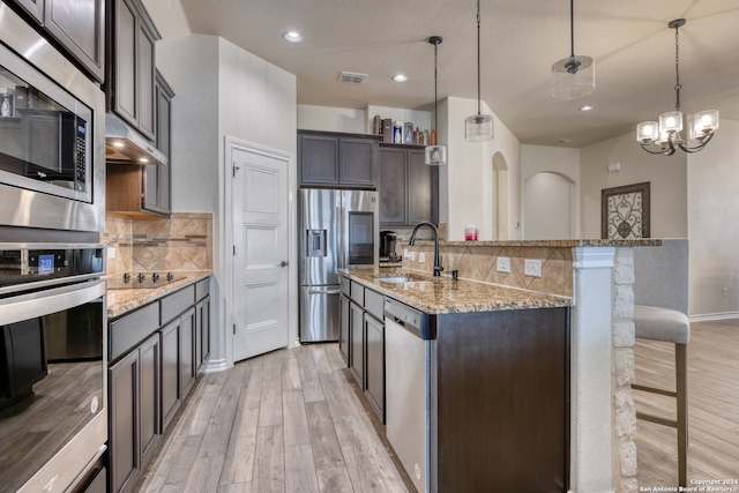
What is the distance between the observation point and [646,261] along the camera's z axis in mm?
2043

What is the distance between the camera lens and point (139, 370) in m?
1.59

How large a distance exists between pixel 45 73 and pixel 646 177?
708cm

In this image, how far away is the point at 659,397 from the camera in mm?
2516

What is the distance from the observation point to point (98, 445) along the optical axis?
1222 millimetres

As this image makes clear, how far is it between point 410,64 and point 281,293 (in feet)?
9.24

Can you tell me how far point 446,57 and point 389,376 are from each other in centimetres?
326

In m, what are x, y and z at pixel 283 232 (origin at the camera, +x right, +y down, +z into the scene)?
(-0.92, -0.15, 3.80)

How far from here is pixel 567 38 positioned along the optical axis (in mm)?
3336

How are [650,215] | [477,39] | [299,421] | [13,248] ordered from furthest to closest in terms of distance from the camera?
[650,215] > [477,39] > [299,421] > [13,248]

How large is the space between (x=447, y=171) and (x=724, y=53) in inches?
114

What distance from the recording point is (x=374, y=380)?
2156 mm

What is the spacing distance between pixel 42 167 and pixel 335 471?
175 cm

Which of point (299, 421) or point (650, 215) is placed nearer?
point (299, 421)

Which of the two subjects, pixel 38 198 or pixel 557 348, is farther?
pixel 557 348

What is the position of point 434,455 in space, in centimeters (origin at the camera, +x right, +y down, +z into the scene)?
(26, 82, 139)

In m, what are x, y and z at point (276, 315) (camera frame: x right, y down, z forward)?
(-0.98, 0.73, 3.76)

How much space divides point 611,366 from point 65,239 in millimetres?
2125

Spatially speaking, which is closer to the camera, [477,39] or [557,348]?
[557,348]

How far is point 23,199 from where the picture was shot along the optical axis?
901 millimetres

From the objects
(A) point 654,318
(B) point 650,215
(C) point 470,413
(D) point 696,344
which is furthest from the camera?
(B) point 650,215

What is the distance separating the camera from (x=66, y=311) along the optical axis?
1.05m

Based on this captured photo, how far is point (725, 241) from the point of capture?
527cm
